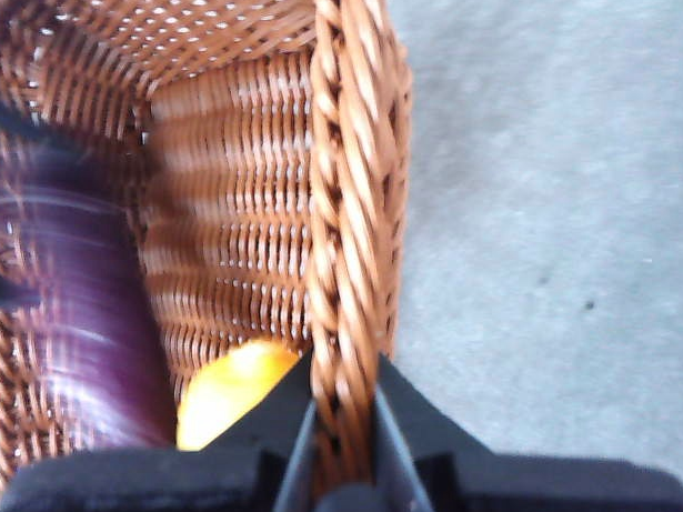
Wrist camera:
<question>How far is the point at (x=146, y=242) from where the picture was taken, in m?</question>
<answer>0.240</answer>
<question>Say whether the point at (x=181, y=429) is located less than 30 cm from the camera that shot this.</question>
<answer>Yes.</answer>
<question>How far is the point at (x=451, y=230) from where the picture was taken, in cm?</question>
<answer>28.9</answer>
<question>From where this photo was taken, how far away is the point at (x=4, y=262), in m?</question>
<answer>0.206</answer>
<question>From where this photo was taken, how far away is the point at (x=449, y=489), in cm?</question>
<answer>5.4</answer>
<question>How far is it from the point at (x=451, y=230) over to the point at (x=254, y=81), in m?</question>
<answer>0.141</answer>
